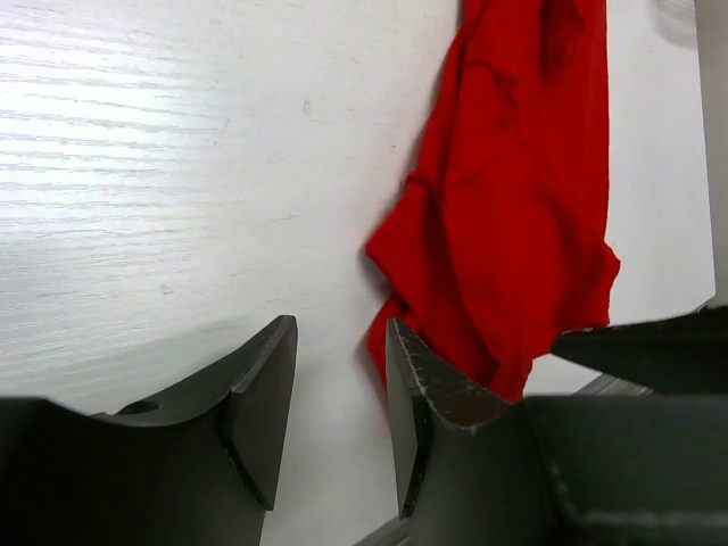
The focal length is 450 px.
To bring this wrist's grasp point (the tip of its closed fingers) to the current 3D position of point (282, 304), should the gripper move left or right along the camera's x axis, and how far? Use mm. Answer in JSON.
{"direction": "left", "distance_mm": 25}

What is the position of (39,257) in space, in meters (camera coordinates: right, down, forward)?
(-0.095, -0.006, 0.133)

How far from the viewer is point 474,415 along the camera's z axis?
0.229 ft

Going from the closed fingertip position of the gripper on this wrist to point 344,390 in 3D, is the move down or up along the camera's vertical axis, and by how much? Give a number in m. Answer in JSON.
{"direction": "down", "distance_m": 0.035}

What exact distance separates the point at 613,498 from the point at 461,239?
7.79 inches

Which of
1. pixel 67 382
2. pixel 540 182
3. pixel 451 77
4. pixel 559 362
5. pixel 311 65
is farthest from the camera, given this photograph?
pixel 559 362

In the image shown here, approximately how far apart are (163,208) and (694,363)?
0.692 feet

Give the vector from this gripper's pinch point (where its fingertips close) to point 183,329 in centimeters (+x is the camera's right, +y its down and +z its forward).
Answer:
(-5.6, 0.2, 1.0)

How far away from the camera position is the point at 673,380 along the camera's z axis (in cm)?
18.8

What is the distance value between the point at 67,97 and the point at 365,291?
0.14m

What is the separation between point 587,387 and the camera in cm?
36.1

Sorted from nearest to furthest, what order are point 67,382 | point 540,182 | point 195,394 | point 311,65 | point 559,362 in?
point 195,394 < point 67,382 < point 311,65 < point 540,182 < point 559,362

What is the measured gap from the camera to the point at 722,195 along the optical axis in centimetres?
60.8

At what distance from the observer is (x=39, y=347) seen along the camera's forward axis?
0.434ft

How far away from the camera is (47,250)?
13.4 cm

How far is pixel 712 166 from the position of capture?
607 mm

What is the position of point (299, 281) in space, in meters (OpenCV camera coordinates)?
(-0.024, 0.002, 0.190)

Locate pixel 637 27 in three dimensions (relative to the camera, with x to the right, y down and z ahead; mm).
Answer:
(286, -253, 447)

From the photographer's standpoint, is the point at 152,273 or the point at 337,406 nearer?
the point at 152,273

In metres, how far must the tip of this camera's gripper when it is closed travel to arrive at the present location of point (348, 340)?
0.06

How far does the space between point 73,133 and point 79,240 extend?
3.4 centimetres

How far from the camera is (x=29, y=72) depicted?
0.13 metres

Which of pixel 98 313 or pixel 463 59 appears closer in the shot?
pixel 98 313

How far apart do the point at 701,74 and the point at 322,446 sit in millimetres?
726

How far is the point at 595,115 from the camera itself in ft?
1.20

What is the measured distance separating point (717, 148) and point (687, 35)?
0.515 feet

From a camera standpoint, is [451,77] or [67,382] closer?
[67,382]
